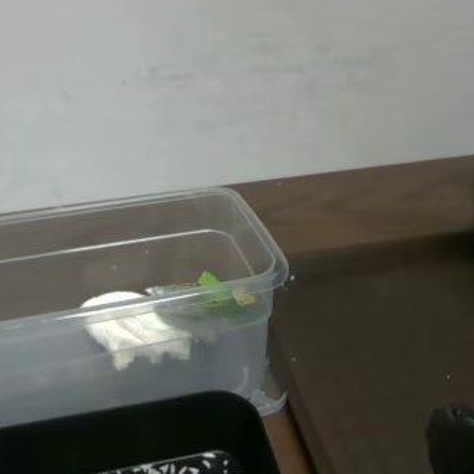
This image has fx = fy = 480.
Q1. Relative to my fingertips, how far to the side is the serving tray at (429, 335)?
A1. Right by 163 millimeters

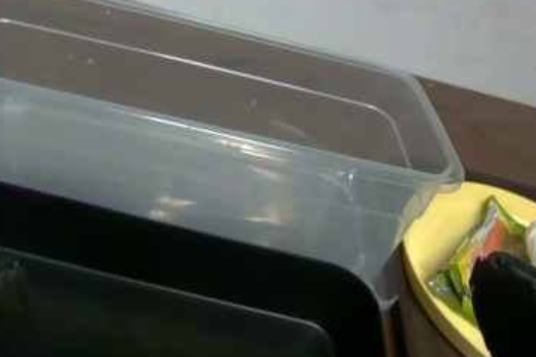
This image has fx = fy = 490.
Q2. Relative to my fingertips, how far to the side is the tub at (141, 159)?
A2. Left by 55 millimeters

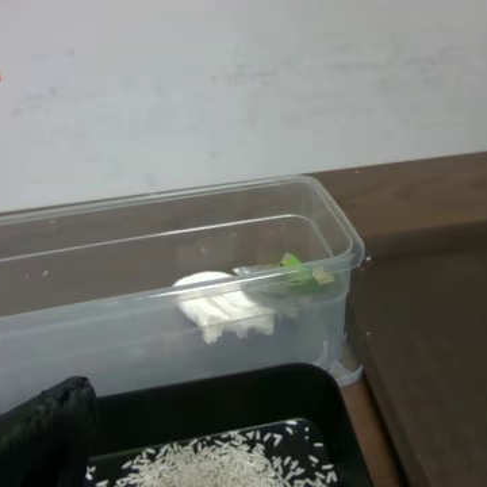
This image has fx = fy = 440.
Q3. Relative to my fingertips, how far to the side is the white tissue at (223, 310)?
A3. Left by 41 millimeters

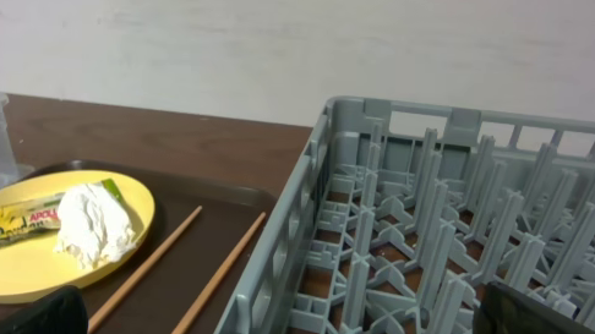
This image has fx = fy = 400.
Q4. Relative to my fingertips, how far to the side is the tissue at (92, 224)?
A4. Left by 163 millimeters

